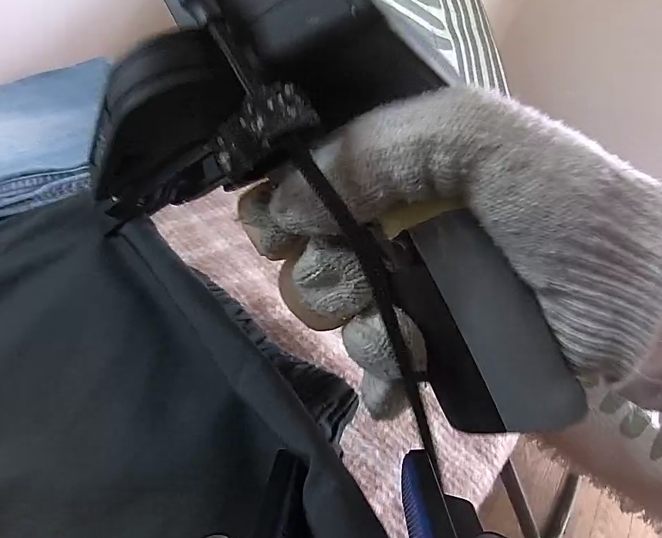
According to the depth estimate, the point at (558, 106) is 109 centimeters from the camera.
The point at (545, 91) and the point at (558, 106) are 6 centimeters apart.
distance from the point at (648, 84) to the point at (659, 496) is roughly 116 centimeters
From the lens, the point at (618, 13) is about 89 centimeters away.
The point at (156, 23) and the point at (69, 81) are 18 centimeters apart.
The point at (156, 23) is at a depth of 49 centimeters.
